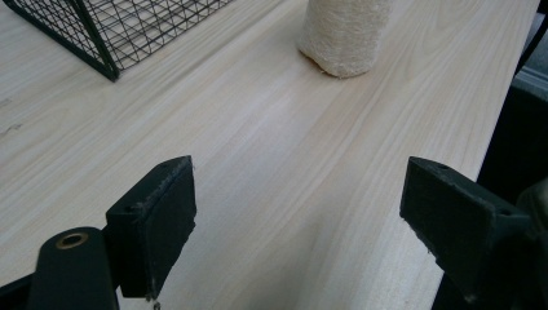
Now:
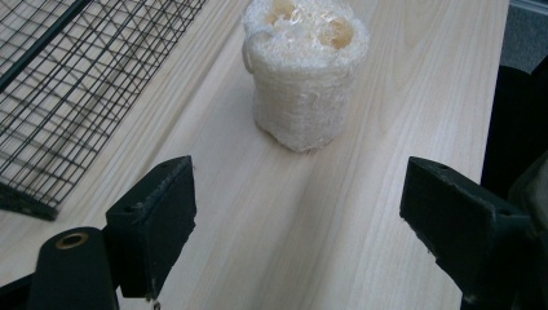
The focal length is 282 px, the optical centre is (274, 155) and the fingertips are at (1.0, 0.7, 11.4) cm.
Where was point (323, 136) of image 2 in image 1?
[356, 65]
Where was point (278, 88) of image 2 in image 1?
out of view
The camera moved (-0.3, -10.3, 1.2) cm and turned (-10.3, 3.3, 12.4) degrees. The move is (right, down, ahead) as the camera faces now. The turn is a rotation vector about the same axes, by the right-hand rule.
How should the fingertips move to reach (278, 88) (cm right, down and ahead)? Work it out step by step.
Match in image 1: out of view, so can't triangulate
Depth ≈ 12.9 cm
Right of the camera = (x − centre x) × depth / focal length = (278 − 274) × 12.9 / 282 = 0.2 cm
Down from the camera = (y − centre y) × depth / focal length = (88 − 155) × 12.9 / 282 = -3.1 cm
Offset = (right, down, depth) − fingertips = (0.2, -3.1, 12.9) − (1.0, 0.7, 11.4) = (-0.8, -3.8, 1.5) cm
Between the fingers? no
